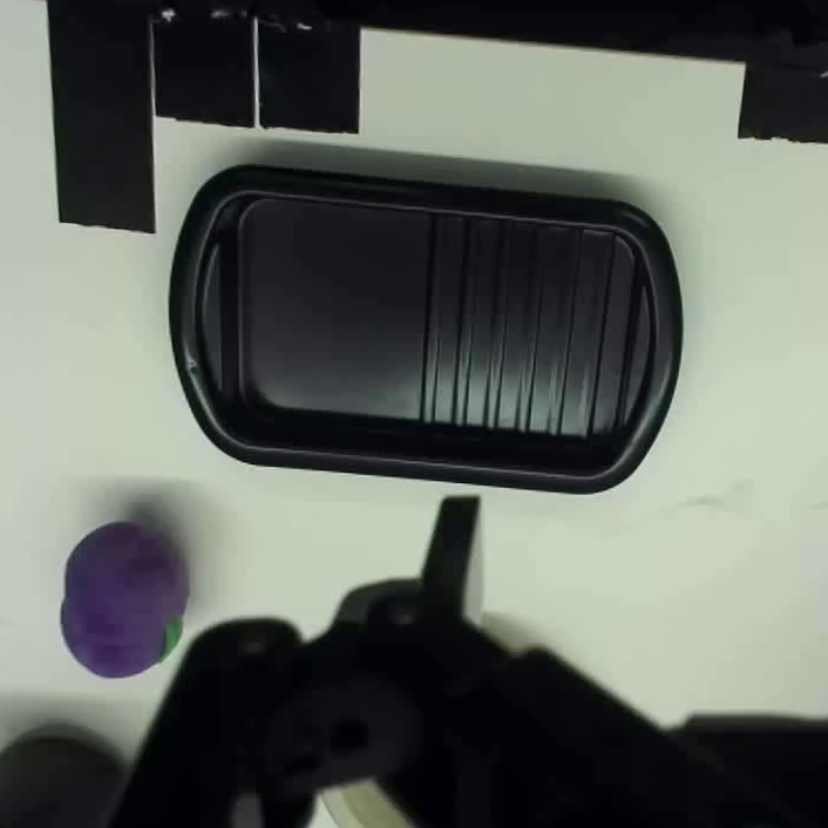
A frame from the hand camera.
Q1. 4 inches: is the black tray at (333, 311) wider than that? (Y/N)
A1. Y

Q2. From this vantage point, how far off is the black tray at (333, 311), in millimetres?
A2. Roughly 456 millimetres

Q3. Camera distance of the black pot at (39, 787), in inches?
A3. Roughly 19.6 inches

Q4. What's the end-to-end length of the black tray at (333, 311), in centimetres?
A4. Roughly 25.9 centimetres

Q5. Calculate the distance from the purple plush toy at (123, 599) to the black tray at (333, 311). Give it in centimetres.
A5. Roughly 18.6 centimetres

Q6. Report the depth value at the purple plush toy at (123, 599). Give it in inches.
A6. Roughly 17.7 inches

